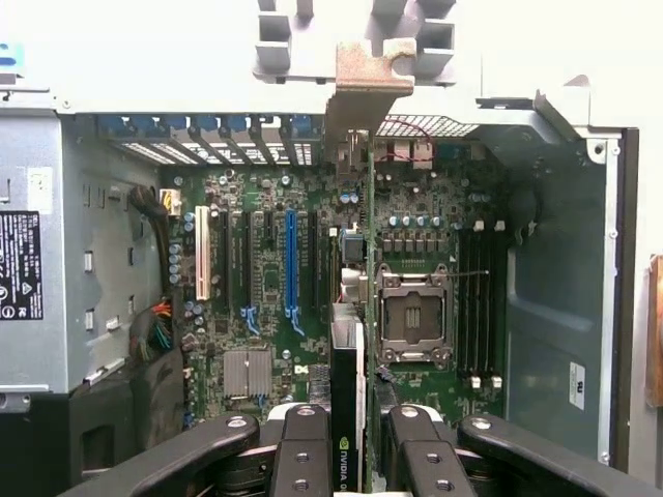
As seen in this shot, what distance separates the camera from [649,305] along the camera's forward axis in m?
0.42

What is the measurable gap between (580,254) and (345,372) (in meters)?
0.23

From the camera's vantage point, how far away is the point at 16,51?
0.802 feet

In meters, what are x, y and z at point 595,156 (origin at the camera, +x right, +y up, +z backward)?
(0.160, 0.058, -0.243)

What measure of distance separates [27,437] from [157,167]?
231mm

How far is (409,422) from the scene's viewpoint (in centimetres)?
10.1

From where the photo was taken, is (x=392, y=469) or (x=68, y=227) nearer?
(x=392, y=469)

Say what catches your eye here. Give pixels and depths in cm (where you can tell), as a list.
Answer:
- open CPU socket [413, 316]: 38.9 cm
- computer case [559, 312]: 30.7 cm
- motherboard [270, 269]: 38.6 cm
- gpu [351, 384]: 12.5 cm
- metal bracket [363, 87]

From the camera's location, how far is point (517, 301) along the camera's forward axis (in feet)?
1.23

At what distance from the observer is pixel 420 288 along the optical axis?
386 millimetres

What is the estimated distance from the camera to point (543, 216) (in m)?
0.33

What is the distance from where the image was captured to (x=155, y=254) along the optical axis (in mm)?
369

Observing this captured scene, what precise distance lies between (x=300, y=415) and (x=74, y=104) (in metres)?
0.23

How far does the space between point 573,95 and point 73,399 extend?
0.35 m

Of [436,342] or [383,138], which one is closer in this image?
[383,138]

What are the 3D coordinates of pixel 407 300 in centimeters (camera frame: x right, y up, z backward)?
(7.3, -4.5, -38.8)

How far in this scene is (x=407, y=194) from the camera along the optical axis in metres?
0.39

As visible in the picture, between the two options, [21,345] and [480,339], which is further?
[480,339]
